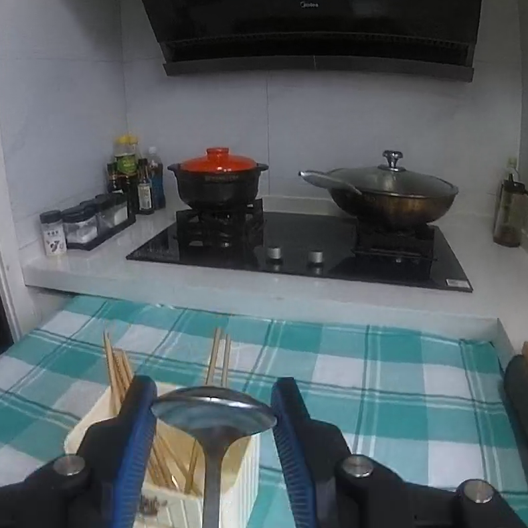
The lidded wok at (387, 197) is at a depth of 75 centimeters.
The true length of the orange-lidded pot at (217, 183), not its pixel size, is 21 centimeters.
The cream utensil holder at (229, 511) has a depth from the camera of 30 centimeters.
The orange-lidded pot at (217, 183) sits 92 centimeters from the camera.
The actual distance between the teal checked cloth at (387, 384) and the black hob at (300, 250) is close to 41 centimeters.
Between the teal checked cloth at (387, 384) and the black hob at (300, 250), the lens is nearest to the teal checked cloth.
